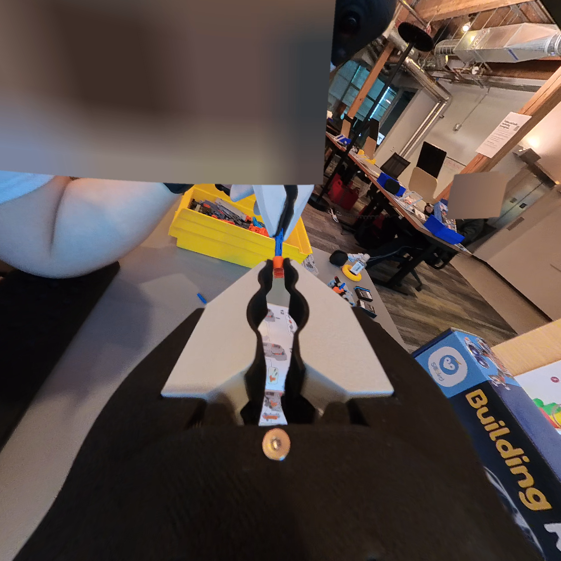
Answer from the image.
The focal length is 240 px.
distance from camera to the point at x=396, y=228?
=> 259 cm
Please report the distance between the lens and the point at x=431, y=242.
=> 205 cm
The point at x=549, y=59 and the point at x=351, y=249: which is further from the camera?
=> the point at x=549, y=59
Let me know the depth of the point at x=398, y=432.
=> 6 cm
